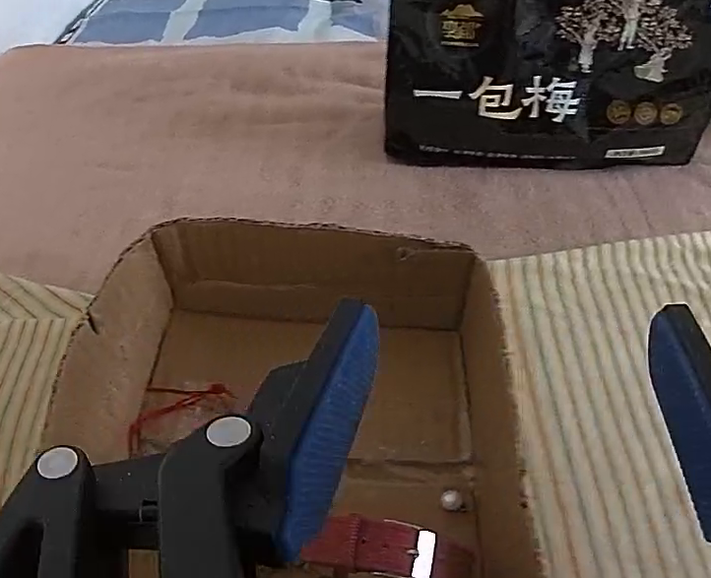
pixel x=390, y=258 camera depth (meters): 0.28
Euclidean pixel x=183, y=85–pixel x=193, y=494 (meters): 0.46
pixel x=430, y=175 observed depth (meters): 0.40
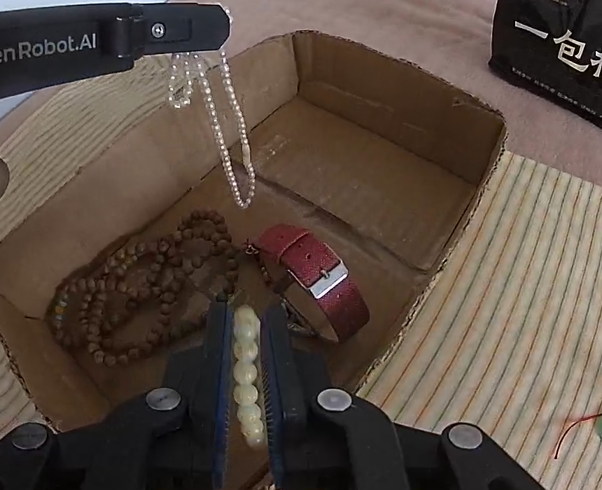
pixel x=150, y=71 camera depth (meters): 0.36
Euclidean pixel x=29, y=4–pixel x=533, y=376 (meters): 0.52
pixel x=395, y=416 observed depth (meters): 0.20
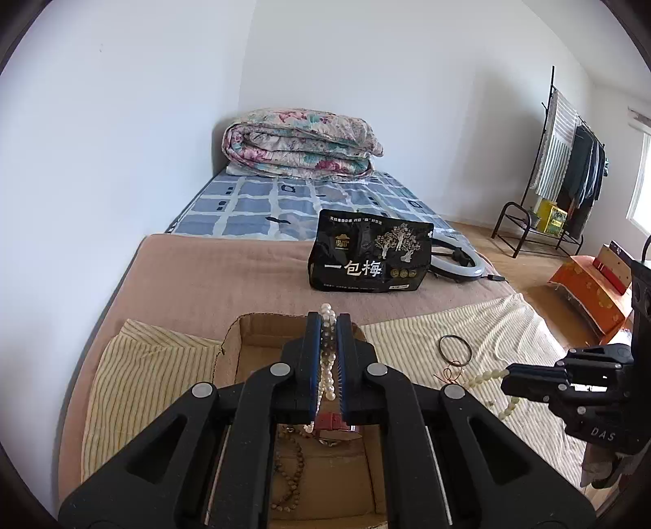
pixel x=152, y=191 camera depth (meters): 0.49
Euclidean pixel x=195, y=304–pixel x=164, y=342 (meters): 0.10
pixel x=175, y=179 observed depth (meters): 0.63
